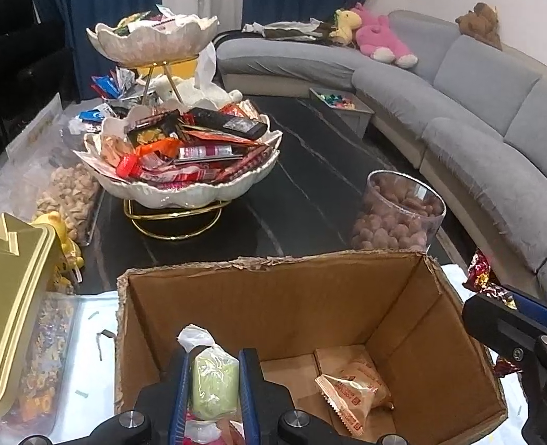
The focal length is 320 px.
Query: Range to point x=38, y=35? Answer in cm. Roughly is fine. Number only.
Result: 138
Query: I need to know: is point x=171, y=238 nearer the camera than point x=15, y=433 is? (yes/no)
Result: No.
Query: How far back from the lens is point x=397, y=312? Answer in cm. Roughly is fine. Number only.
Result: 28
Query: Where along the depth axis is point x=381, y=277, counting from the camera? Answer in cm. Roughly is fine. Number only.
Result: 25
